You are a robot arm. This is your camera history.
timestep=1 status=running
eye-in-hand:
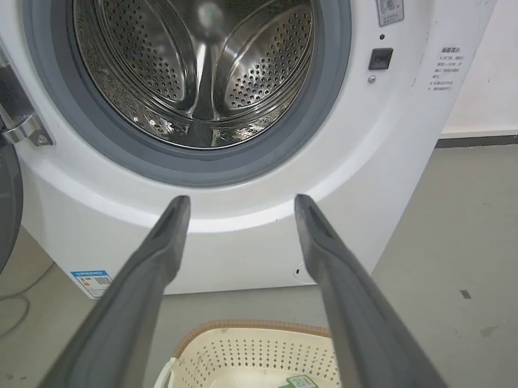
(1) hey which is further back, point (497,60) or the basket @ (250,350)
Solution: Point (497,60).
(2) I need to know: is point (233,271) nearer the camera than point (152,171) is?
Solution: No.
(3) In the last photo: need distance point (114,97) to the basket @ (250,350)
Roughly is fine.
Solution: About 19 inches.
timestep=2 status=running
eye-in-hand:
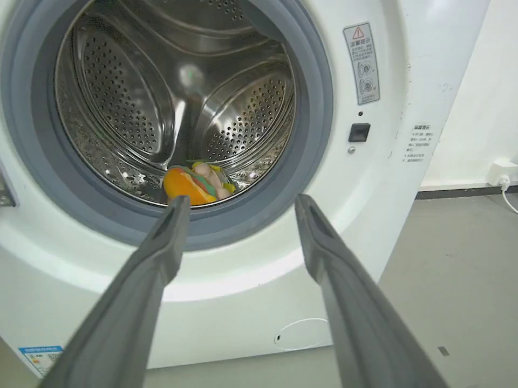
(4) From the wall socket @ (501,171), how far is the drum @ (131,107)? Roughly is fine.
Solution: About 53 inches.
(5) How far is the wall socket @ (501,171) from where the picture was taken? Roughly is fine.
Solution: About 41 inches.
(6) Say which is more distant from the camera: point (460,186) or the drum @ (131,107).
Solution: Point (460,186).
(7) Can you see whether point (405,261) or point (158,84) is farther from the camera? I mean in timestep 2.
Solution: Point (405,261).
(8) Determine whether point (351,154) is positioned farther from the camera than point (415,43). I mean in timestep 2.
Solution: Yes.
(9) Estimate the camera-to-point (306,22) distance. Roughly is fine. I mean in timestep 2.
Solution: About 9 inches.
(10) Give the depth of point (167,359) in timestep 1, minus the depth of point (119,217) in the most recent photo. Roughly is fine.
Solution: 6 inches.
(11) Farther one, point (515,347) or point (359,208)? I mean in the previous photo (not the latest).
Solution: Point (515,347).
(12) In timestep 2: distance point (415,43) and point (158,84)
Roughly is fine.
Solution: About 20 inches.
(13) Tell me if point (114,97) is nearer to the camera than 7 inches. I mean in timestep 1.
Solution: No.
